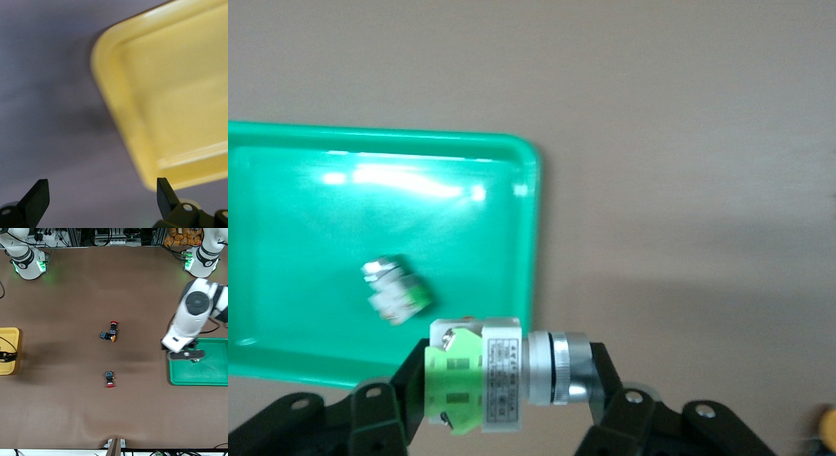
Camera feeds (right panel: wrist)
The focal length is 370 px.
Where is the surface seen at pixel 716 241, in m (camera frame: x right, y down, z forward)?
(0.166, 0.009, 0.337)

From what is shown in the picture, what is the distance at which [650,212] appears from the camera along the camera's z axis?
0.339 meters

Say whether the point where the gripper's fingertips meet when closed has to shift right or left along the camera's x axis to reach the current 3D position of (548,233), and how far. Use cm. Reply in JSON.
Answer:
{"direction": "right", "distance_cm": 2.3}

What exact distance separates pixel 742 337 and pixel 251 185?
50.7 centimetres

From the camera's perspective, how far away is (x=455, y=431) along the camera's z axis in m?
0.128

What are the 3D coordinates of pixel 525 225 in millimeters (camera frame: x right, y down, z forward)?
(-8, -6, 327)

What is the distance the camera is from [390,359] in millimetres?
376

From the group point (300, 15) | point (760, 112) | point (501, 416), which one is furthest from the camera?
point (300, 15)

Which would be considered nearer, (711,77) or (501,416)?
(501,416)

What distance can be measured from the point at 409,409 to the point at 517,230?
0.751 ft

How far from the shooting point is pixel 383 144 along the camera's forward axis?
34.2 centimetres

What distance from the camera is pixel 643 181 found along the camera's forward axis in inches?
13.28

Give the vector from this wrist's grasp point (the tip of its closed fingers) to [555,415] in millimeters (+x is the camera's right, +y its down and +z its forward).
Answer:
(31, 121, 202)

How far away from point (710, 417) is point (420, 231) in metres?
0.310

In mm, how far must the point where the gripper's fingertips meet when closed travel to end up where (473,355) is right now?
40

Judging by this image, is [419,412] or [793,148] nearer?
[419,412]

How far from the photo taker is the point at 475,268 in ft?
1.175

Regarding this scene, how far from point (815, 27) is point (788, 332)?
0.883 feet

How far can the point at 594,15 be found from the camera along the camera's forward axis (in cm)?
32.8

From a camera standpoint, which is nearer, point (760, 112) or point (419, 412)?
point (419, 412)

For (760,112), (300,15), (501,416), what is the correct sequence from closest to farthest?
(501,416)
(760,112)
(300,15)

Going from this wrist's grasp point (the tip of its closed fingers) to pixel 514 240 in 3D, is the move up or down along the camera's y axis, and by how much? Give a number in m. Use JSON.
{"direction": "up", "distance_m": 0.055}

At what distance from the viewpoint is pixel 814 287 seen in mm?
333

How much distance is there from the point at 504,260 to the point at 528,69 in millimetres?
179

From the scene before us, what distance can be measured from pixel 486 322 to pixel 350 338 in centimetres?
30.2

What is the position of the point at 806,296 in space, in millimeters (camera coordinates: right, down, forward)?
(248, 59, 334)

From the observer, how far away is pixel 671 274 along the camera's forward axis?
34.3 cm
